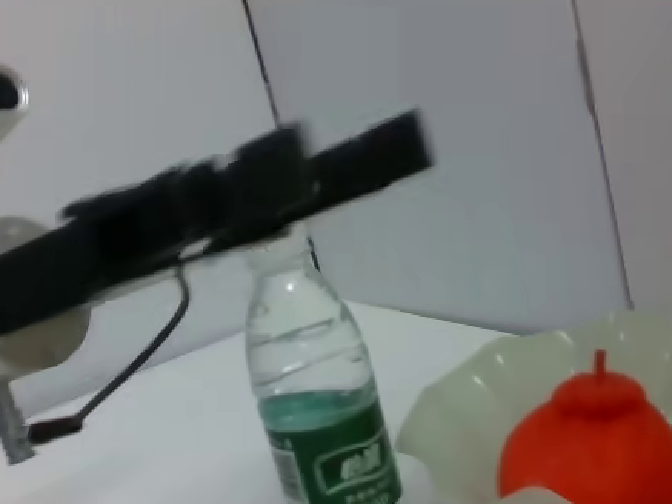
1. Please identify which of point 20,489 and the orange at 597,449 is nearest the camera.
The orange at 597,449
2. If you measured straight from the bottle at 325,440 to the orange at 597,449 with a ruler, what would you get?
4.8 in
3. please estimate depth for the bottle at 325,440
17.1 in
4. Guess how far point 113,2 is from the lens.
34.0 in
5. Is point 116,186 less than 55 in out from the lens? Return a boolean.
True
